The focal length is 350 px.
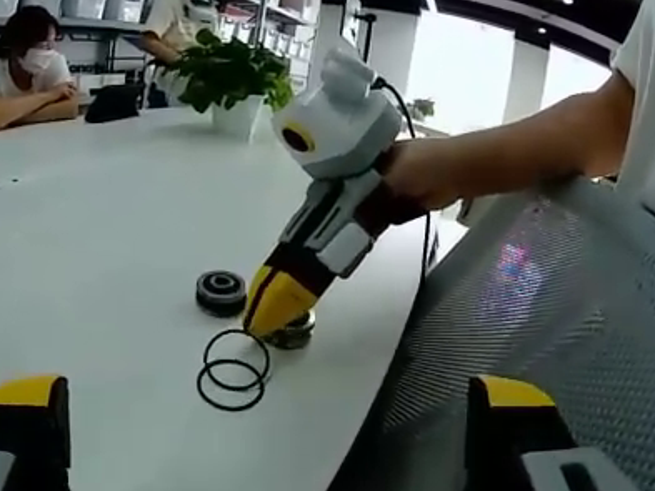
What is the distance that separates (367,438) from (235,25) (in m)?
3.81

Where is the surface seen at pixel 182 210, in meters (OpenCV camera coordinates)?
(-0.190, -0.045, 0.434)

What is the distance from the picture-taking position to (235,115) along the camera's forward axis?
0.90m

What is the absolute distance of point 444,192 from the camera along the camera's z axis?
0.871 ft

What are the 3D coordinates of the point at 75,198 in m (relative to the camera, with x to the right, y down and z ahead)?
(-0.344, -0.061, 0.393)

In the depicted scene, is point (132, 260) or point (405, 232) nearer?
point (132, 260)

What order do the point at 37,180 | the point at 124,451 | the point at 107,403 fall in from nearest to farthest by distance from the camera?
the point at 124,451 < the point at 107,403 < the point at 37,180

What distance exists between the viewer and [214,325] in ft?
0.85

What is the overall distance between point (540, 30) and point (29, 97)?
6.46m

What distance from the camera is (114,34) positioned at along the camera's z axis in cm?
206.0

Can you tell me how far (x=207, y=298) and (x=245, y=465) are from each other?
138mm

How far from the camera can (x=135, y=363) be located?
20.3cm

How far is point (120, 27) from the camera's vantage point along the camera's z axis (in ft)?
5.83

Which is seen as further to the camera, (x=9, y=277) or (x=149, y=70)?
(x=149, y=70)

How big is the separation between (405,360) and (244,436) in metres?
0.17

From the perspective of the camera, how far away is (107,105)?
0.89 meters

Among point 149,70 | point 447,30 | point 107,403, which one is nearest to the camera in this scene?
point 107,403

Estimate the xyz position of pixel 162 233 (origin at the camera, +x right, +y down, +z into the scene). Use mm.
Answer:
(-186, -12, 368)

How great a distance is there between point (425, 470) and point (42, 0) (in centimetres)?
255.9

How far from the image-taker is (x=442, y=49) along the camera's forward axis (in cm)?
502.4

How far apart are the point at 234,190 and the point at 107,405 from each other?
0.42 m

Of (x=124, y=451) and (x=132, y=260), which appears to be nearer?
(x=124, y=451)

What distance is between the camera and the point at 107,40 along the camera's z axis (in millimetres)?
2208
